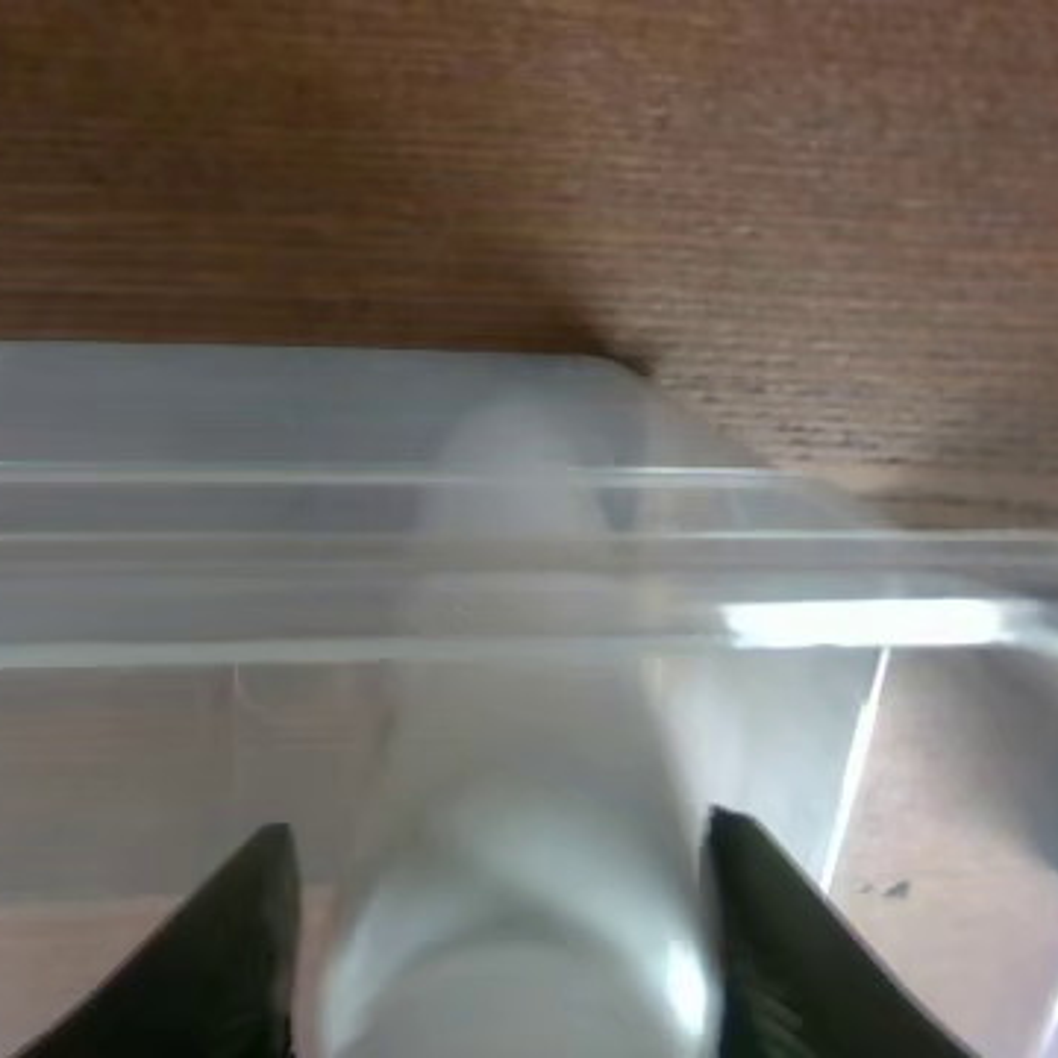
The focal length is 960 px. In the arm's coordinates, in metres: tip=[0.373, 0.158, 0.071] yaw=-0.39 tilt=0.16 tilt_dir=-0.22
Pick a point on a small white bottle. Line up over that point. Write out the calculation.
Small white bottle: pixel (518, 865)
Where the gripper would land: (397, 550)
Offset right in the image ≈ 0.001 m
Offset up in the image ≈ 0.016 m (as if seen from straight overhead; perspective puts the point's pixel below the landing spot)
Image right, in the arm's axes = (cos(yaw), sin(yaw)) = (cos(-0.39), sin(-0.39)) = (0.925, -0.380)
Image up, in the arm's axes = (-sin(yaw), cos(yaw)) = (0.380, 0.925)
Move = offset right × image right + offset up × image up = 0.001 × (0.925, -0.380) + 0.016 × (0.380, 0.925) = (0.007, 0.014) m
New position = tip + move = (0.373, 0.158) + (0.007, 0.014) = (0.380, 0.172) m
Distance to move = √(0.007² + 0.014²) = 0.016 m
Lined up already (within 0.02 m)? 0.016 < 0.02, so yes
